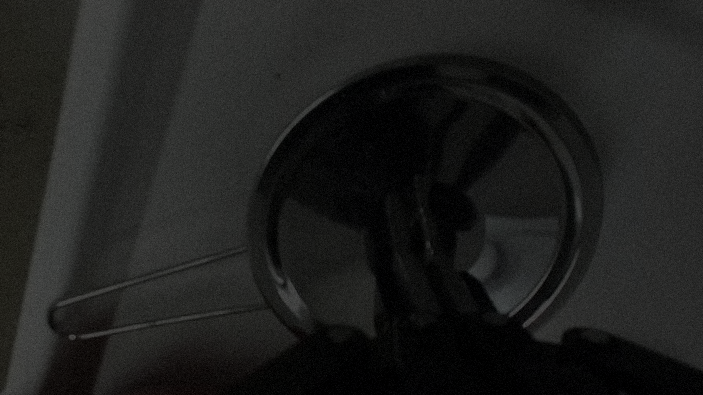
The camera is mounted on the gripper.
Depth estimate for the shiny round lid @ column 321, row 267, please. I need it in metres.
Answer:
0.191
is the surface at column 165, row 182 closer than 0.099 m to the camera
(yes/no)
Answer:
No.
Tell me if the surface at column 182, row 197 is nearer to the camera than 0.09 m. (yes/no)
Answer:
No.
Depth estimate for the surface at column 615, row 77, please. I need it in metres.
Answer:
0.180
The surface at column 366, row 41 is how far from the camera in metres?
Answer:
0.173
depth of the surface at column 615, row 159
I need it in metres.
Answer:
0.190
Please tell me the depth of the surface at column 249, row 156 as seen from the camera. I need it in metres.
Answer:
0.186
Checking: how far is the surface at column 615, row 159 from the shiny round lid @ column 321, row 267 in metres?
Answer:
0.099
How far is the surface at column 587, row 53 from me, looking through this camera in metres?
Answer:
0.177
